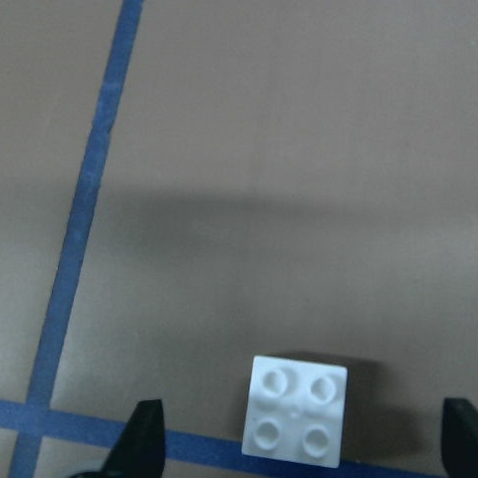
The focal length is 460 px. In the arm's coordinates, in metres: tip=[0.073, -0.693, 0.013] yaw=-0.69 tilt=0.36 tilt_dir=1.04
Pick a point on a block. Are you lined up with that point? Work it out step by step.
Block: at (294, 418)
Spot straight below the gripper: (305, 406)
Error right in the image ≈ -0.004 m
Error up in the image ≈ -0.003 m
Image right, in the arm's axes = (cos(yaw), sin(yaw)) = (cos(-0.69), sin(-0.69)) = (0.771, -0.637)
Image up, in the arm's axes = (-sin(yaw), cos(yaw)) = (0.637, 0.771)
Move = error right · image right + error up · image up = -0.004 · (0.771, -0.637) + (-0.003) · (0.637, 0.771) = (-0.005, 0.000) m
New position = tip + move = (0.073, -0.693) + (-0.005, 0.000) = (0.068, -0.693) m
Distance to move = √((-0.005)² + 0.000²) = 0.005 m
Lined up (within 0.02 m)? 0.005 < 0.02, so yes
